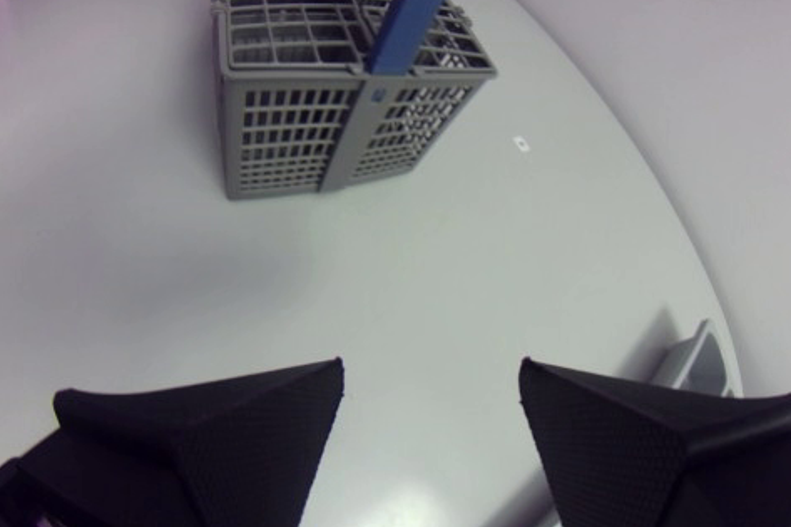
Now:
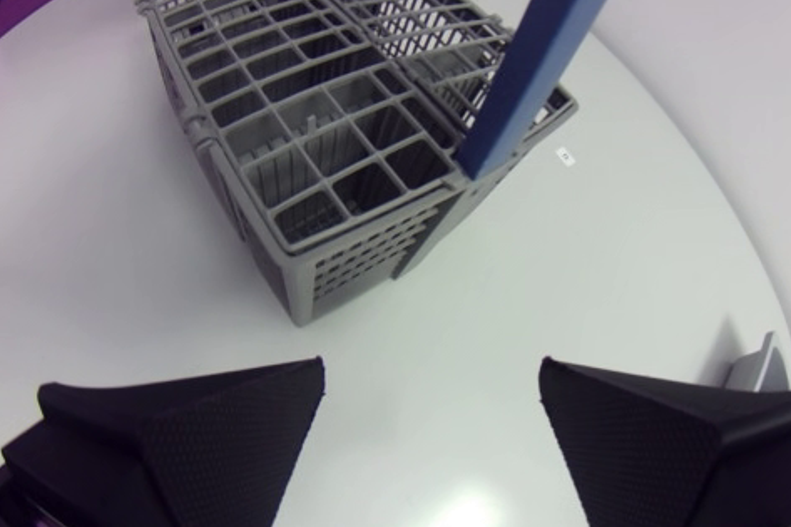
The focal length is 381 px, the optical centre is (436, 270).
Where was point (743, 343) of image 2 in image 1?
[679, 330]
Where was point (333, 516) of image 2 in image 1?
hidden
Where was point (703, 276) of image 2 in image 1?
[642, 266]
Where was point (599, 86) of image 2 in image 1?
[561, 95]
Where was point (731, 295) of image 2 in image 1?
[670, 289]
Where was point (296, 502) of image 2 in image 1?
hidden
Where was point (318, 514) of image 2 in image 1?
hidden
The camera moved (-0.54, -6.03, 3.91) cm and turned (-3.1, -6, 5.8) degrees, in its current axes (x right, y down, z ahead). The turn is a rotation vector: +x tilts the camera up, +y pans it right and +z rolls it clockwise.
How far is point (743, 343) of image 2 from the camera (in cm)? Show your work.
Match in image 1: (679, 330)
Lens distortion: too large to triangulate
Estimated depth ≈ 33.8 cm
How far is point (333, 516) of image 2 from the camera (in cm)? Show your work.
Match in image 1: hidden, so can't triangulate
Estimated depth ≈ 17.2 cm
